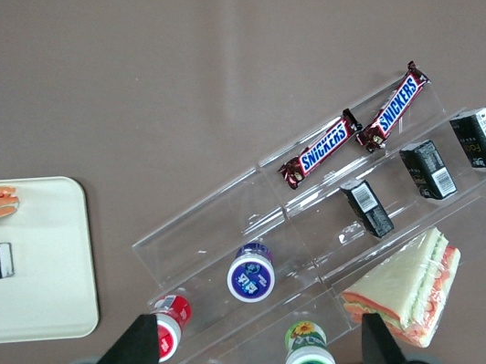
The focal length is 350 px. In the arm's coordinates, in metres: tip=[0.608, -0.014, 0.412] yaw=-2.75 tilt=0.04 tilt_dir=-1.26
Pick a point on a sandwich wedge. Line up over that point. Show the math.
Sandwich wedge: pixel (406, 289)
Spot straight below the gripper: (280, 207)
Offset right in the image ~ 0.130 m
Offset up in the image ~ -0.060 m
Image right, in the arm's axes = (cos(yaw), sin(yaw)) = (cos(-2.75), sin(-2.75)) = (-0.924, -0.382)
Image up, in the arm's axes = (-sin(yaw), cos(yaw)) = (0.382, -0.924)
Move = offset right * image right + offset up * image up = 0.130 * (-0.924, -0.382) + (-0.060) * (0.382, -0.924) = (-0.143, 0.006) m
Goal = tip + move = (0.608, -0.014) + (-0.143, 0.006) = (0.465, -0.008) m
Length of the move = sqrt((-0.143)**2 + 0.006**2) = 0.143 m
Lined up before the move (within 0.02 m)? 0.143 >= 0.02, so no
